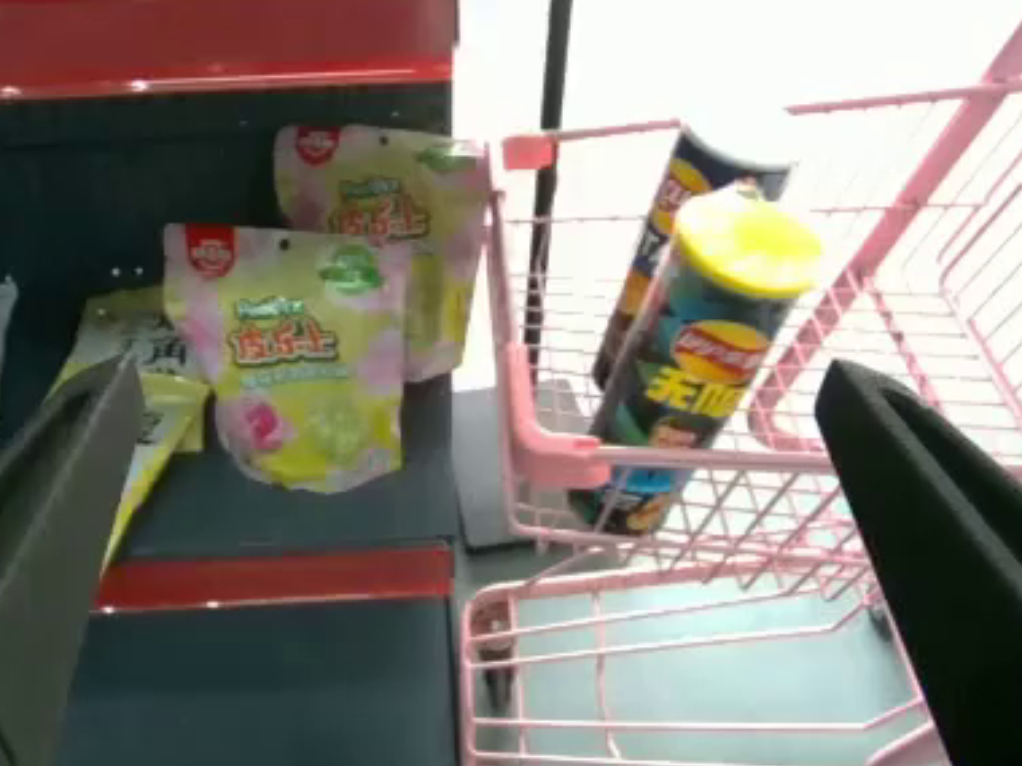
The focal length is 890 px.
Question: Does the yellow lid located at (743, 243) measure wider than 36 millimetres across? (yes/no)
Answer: Yes.

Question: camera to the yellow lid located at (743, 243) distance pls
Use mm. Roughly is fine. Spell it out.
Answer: Four hundred three millimetres.

